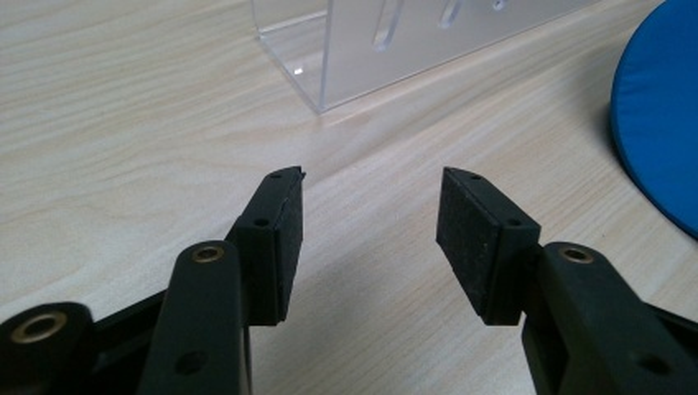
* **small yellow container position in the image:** not in frame
* **closer one (the spot at pixel x=446, y=356, the spot at pixel x=109, y=92):** the spot at pixel x=446, y=356
* **blue brim (x, y):** x=657, y=116
* **depth reading for the spot at pixel x=604, y=94:** 20.8 centimeters
